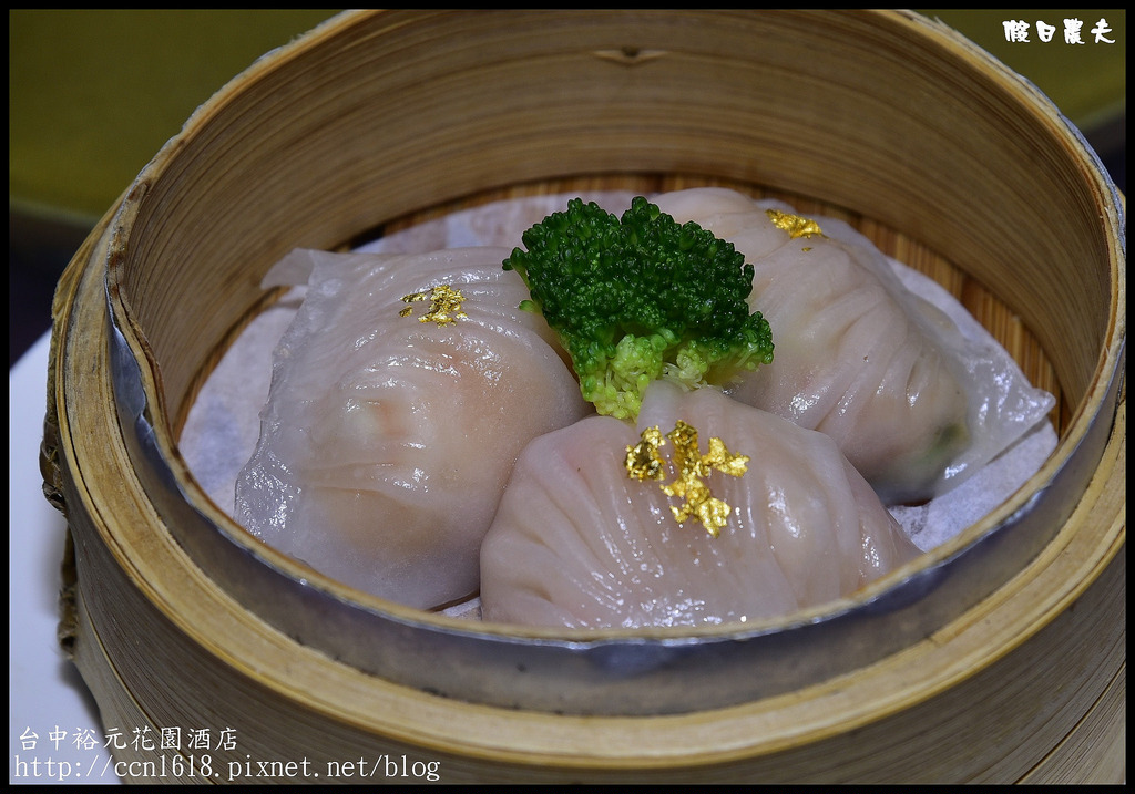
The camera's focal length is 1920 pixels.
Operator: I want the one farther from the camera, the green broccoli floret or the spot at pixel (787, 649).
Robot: The green broccoli floret
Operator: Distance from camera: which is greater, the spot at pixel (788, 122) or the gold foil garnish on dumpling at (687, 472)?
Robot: The spot at pixel (788, 122)
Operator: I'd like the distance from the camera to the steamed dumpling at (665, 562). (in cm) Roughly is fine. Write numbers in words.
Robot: Twenty-five centimetres
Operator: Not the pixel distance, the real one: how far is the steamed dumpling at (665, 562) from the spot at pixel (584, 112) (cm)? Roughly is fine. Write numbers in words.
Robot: Eleven centimetres
